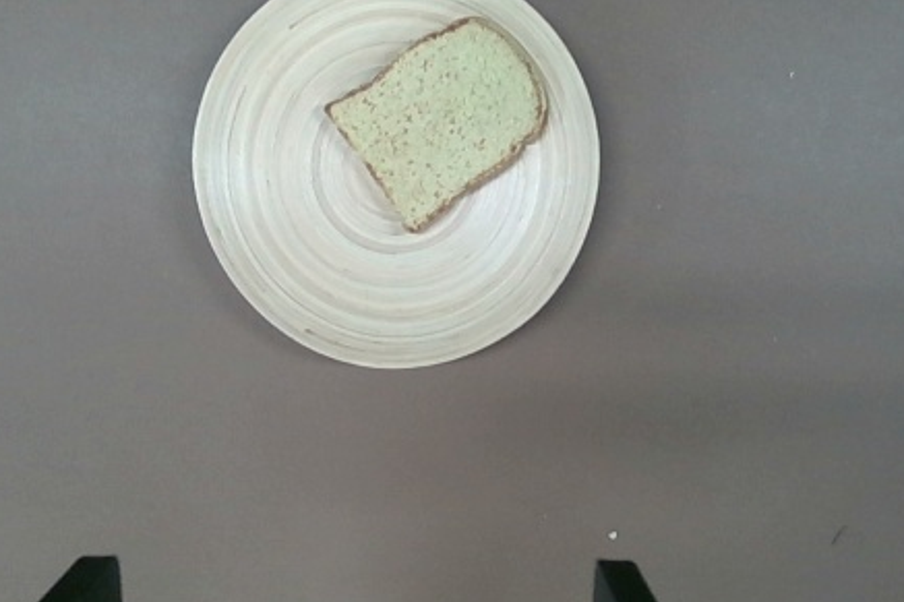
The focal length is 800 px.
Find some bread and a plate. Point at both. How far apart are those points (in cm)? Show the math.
Bread: at (439, 121), depth: about 59.1 cm
Plate: at (340, 245), depth: about 62.8 cm
Offset in the image plane: about 11.7 cm
Depth offset = 62.8 - 59.1 = 3.7 cm
Straight-line distance = sqrt(offset in the image plane^2 + depth offset^2) = sqrt(11.7^2 + 3.7^2) = 12.3 cm
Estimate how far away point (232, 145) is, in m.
0.60
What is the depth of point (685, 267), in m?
0.64
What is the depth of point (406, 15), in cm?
58.9
